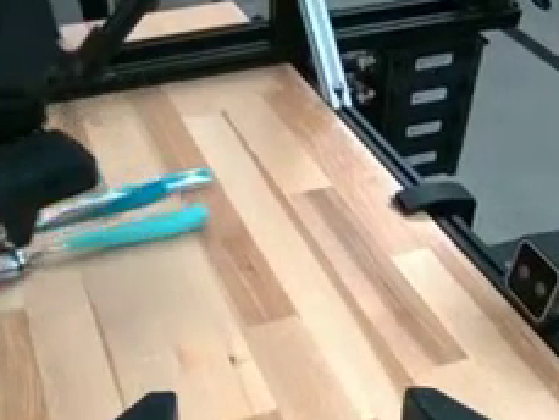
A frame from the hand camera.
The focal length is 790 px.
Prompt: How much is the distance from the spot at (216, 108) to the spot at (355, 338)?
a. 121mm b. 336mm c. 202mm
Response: b.

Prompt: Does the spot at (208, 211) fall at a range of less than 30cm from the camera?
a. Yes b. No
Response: b.

